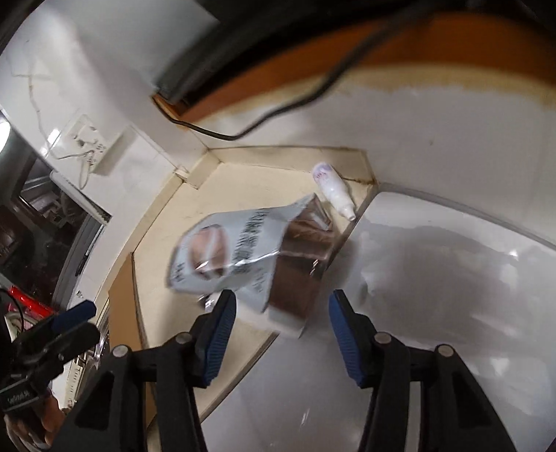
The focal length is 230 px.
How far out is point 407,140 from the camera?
0.134 metres

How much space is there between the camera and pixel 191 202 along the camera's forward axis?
47.1cm

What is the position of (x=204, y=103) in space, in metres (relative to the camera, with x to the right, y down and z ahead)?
(-0.109, -0.181, 0.281)

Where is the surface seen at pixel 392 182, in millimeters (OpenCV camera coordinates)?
(107, -41, 188)

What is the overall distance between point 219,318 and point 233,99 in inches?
9.46

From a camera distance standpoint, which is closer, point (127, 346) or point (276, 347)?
point (127, 346)

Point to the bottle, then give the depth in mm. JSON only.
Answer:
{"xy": [335, 193], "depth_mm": 203}

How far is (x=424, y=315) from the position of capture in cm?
12.0

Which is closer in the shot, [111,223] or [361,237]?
[361,237]

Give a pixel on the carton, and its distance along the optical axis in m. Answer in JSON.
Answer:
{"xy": [281, 255], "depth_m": 0.142}

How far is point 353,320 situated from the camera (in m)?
0.085

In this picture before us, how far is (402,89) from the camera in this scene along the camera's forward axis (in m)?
0.102

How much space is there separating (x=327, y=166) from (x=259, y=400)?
231mm

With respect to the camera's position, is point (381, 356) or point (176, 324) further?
point (176, 324)

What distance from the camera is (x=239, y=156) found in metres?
0.394

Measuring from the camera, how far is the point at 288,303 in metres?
0.152

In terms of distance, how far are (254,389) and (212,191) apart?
1.192ft

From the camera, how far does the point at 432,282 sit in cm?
12.9

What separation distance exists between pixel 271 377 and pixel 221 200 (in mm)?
300
